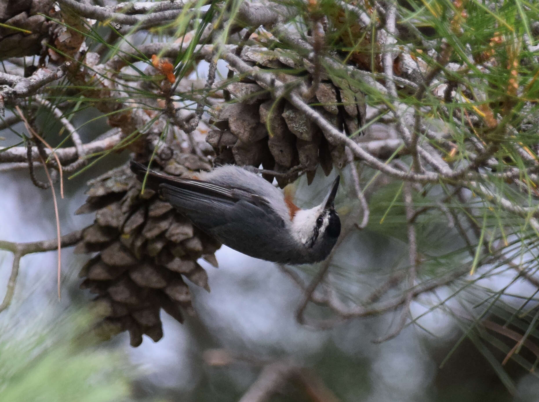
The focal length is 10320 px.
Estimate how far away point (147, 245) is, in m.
4.473
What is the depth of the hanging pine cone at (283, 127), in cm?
444.6
